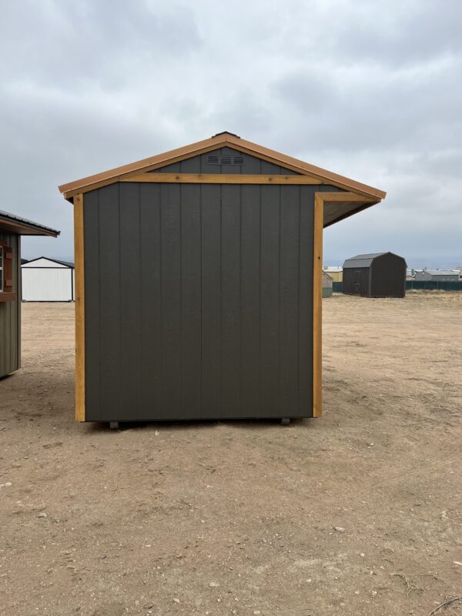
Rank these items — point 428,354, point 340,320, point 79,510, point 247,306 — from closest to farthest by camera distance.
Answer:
point 79,510, point 247,306, point 428,354, point 340,320

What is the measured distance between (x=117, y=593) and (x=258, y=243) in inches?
138

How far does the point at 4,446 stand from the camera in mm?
4578

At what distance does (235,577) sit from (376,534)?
1034 mm

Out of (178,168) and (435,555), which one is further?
(178,168)

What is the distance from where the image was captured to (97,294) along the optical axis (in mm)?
4914

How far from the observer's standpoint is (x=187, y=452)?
4.37 meters

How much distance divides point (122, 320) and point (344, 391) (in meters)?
3.55

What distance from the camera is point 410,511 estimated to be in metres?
3.38

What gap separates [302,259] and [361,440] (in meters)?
1.99

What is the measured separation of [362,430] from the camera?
5129mm

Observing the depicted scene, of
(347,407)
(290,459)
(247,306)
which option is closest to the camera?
(290,459)

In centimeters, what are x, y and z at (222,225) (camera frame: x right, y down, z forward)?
(-9, -88, 498)

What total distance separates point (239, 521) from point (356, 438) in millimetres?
2094

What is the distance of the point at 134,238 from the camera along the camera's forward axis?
491cm

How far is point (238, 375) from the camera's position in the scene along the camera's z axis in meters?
5.05

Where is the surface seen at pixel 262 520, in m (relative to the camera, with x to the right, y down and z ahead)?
(0.21, 1.46, 3.20)

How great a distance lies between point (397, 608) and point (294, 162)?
4018mm

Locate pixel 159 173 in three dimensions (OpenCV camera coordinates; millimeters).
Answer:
(-755, -1409, 4887)

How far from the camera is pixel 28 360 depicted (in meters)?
9.23

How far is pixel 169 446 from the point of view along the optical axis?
4.51 metres

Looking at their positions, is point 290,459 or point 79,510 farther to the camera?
point 290,459

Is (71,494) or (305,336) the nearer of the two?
(71,494)
